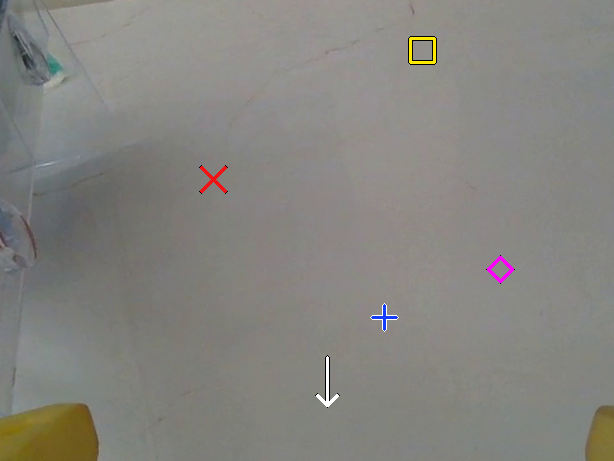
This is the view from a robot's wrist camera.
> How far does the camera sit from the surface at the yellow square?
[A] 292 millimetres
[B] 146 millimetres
[A] 292 millimetres
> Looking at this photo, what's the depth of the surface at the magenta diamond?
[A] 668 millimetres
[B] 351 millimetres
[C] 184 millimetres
[C] 184 millimetres
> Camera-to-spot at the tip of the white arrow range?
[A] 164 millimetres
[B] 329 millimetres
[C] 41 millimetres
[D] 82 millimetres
[A] 164 millimetres
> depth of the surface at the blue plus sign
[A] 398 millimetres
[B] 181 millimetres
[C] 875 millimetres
[B] 181 millimetres
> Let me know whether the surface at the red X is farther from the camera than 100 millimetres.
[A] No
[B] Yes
[B] Yes
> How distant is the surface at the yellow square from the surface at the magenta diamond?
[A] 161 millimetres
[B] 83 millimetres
[A] 161 millimetres
